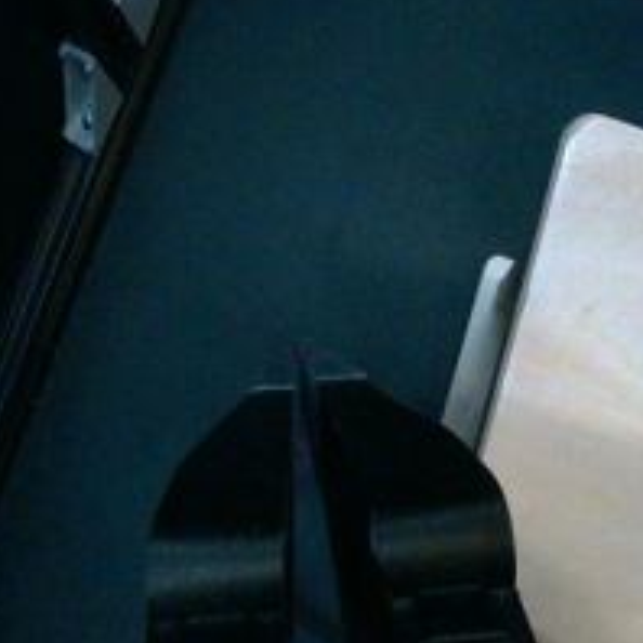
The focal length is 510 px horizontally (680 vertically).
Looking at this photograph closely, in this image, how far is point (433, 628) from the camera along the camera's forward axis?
2.77 inches

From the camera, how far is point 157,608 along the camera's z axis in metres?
0.070

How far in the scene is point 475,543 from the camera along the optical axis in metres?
0.074

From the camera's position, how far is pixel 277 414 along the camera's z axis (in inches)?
4.07

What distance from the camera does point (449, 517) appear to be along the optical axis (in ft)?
0.243

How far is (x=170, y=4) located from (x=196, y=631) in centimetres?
31.4

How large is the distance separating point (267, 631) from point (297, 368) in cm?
6.4

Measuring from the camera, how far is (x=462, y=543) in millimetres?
74

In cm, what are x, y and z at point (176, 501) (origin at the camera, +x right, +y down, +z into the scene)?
(-2.2, 2.0, 7.6)

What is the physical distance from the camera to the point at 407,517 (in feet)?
0.241

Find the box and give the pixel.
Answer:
(628, 277)

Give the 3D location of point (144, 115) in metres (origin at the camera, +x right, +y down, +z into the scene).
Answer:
(-0.112, -0.098, 0.311)

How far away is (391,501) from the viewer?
7.5cm

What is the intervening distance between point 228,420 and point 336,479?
0.91 inches
